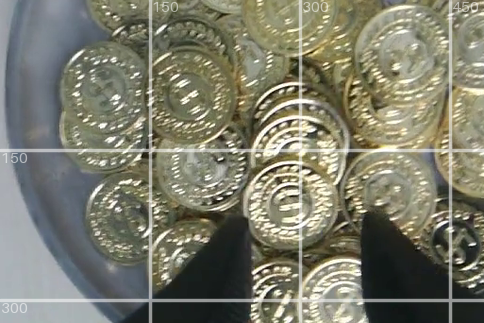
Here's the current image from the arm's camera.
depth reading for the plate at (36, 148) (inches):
6.8
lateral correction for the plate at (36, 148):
left
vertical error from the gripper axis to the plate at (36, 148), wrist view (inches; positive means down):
-0.1
